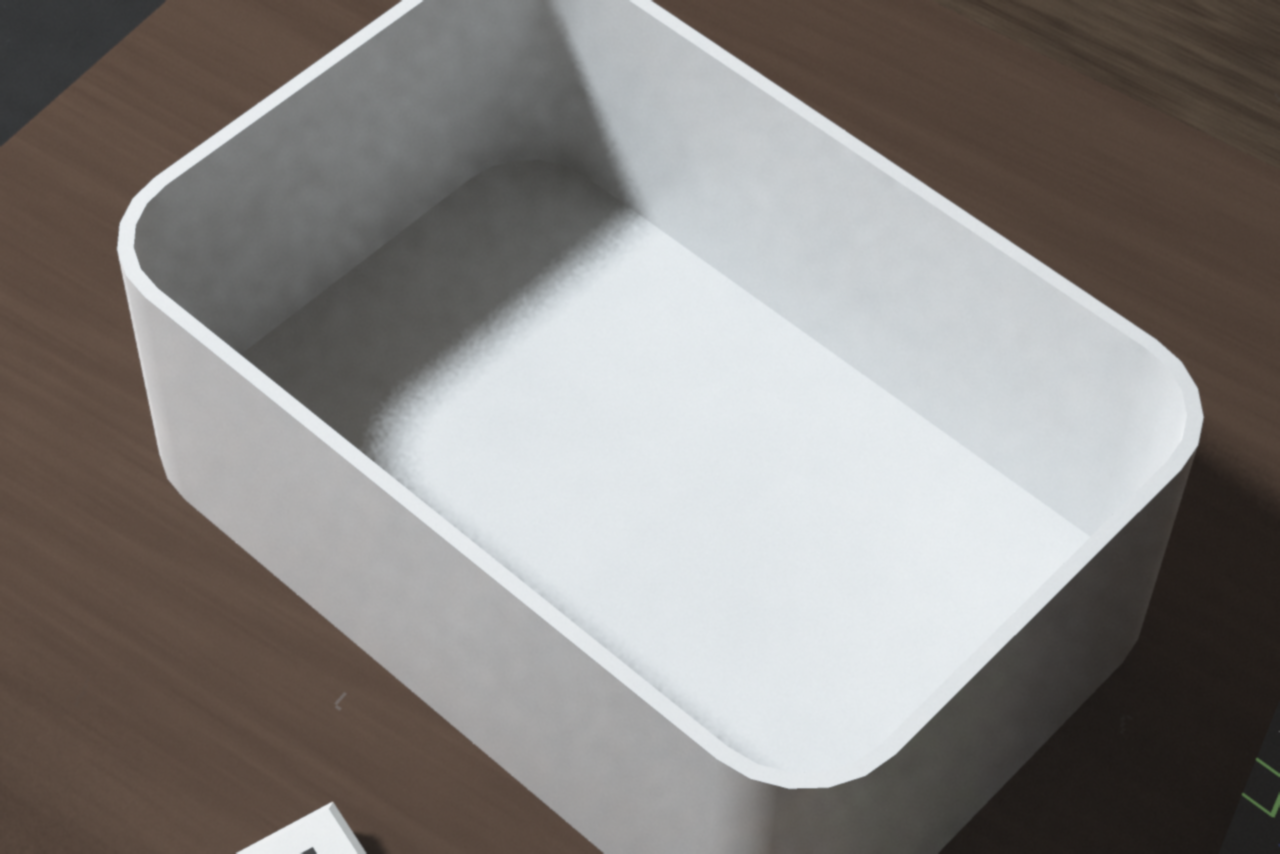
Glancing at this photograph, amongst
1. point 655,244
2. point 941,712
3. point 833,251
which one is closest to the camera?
point 941,712

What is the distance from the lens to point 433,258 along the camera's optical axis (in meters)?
0.68

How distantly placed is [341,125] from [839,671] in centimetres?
16.9

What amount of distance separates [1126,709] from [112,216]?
276mm

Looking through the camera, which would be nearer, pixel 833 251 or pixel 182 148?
pixel 833 251

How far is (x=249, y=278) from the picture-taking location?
64.0cm

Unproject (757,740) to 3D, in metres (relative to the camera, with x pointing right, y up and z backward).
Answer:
(0.025, -0.068, -0.596)

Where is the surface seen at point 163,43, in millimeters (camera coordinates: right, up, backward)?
(-125, 101, -721)

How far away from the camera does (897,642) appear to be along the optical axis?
0.61 m

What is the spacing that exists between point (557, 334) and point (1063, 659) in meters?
0.16

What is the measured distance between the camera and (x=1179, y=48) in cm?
92.8

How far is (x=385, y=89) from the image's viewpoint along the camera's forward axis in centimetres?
63.8

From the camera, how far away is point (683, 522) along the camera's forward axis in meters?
0.63

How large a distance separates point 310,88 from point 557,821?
172mm

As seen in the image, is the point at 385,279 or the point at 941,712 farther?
the point at 385,279

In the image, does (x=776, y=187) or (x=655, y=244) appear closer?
(x=776, y=187)

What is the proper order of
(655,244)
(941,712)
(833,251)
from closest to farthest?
(941,712) → (833,251) → (655,244)

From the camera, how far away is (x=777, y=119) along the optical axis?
61.6cm

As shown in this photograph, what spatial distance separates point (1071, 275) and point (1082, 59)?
0.30m

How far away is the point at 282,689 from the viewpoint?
60.5 cm

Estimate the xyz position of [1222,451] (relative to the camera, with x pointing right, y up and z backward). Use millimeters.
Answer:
(137, -6, -648)

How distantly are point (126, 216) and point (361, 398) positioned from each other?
0.08 metres

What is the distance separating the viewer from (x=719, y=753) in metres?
0.51
